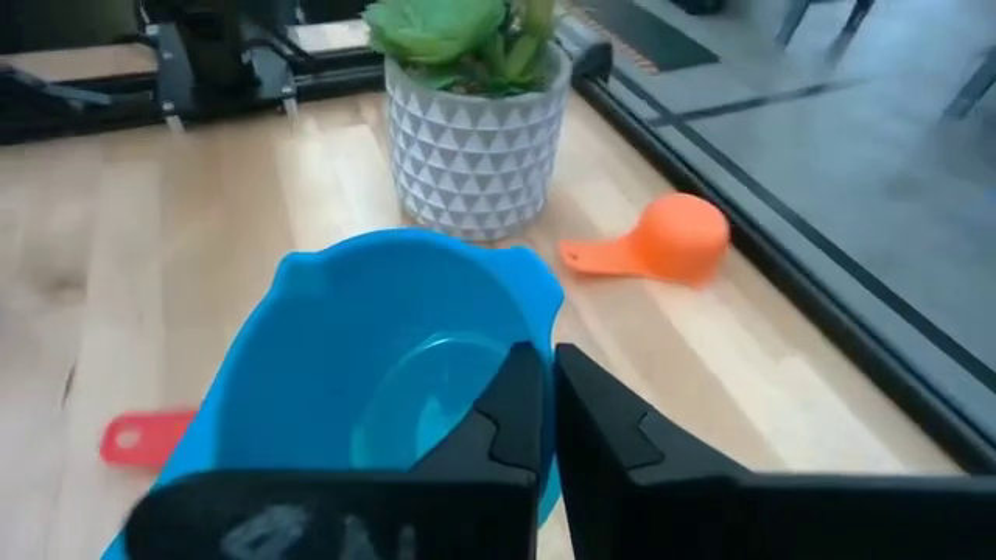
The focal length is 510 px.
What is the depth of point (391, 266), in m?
0.13
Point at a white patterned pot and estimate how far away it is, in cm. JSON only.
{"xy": [472, 142], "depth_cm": 33.4}
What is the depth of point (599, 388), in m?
0.08
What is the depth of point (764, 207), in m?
1.83
